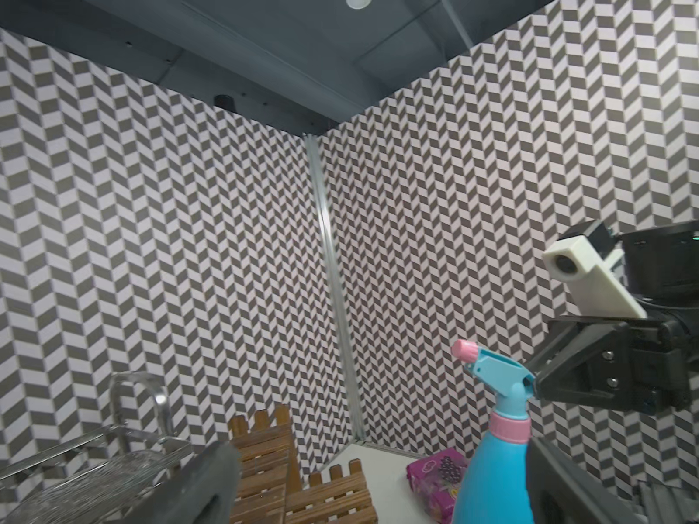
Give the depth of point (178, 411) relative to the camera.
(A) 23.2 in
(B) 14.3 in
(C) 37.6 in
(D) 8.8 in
(A) 23.2 in
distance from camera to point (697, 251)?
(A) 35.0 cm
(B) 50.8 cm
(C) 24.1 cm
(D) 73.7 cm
(C) 24.1 cm
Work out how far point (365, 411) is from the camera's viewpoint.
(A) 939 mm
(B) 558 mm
(A) 939 mm
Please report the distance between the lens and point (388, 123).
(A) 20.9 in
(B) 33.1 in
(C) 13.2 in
(B) 33.1 in
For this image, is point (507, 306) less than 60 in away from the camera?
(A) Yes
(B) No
(A) Yes
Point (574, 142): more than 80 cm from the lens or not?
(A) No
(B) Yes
(A) No
